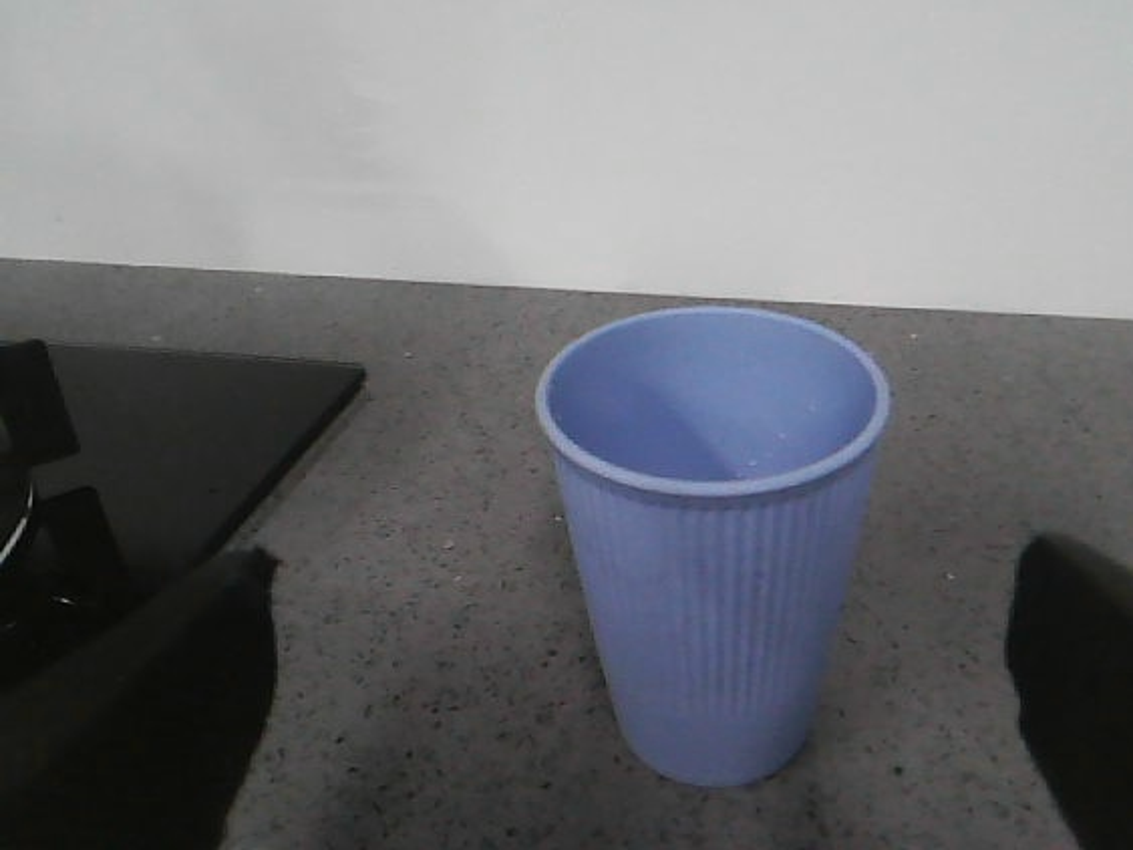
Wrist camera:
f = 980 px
Question: how wide the pale blue ribbed cup seen at (713, 432) is (centimetres)? Reply in plain English.
Answer: About 6.7 cm.

Question: Give the depth of the pale blue ribbed cup seen at (713, 432) relative to the camera. Report lengths in centimetres. Reply in plain English.
Answer: I'd say 27.3 cm.

Question: Estimate the actual length of the pale blue ribbed cup seen at (713, 432). Report lengths in centimetres. Reply in plain English.
Answer: It comes to about 11.7 cm.

